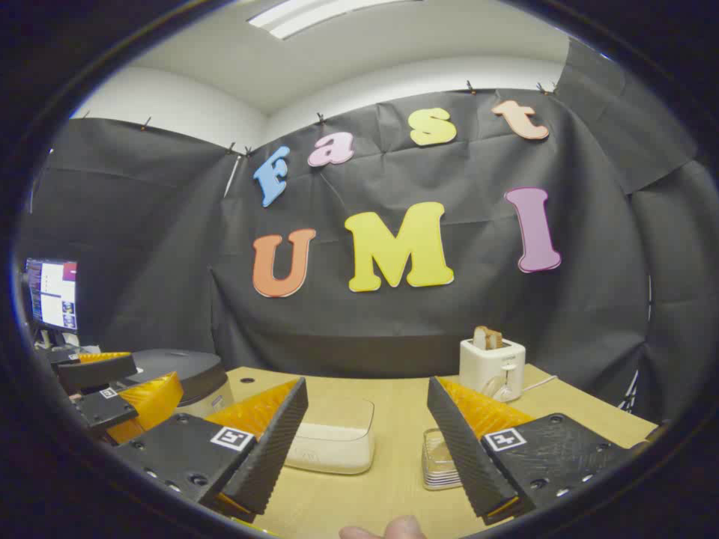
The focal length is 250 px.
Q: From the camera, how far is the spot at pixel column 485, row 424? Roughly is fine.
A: I'd say 0.07 m.
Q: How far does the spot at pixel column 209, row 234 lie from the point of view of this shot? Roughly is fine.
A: Around 1.17 m.
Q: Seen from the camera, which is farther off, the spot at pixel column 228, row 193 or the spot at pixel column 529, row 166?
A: The more distant is the spot at pixel column 228, row 193.
